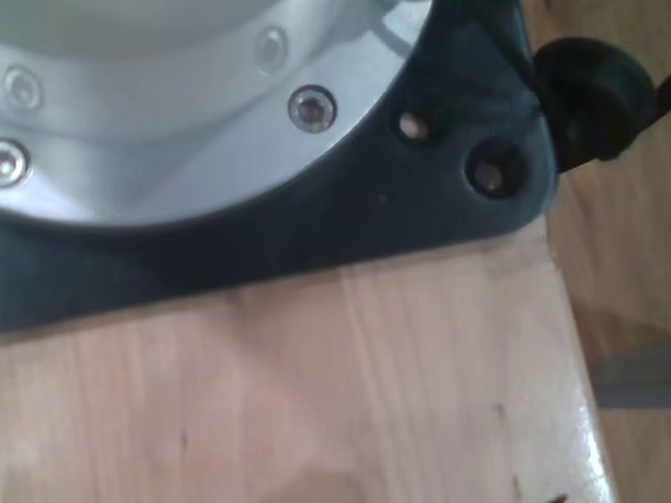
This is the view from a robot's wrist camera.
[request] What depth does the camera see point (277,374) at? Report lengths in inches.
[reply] 7.1 in
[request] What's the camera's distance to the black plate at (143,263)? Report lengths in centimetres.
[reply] 17.5 cm
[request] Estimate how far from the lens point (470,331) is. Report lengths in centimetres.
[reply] 18.6 cm
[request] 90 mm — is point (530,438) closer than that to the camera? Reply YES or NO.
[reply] NO
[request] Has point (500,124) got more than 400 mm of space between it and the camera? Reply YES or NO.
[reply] NO
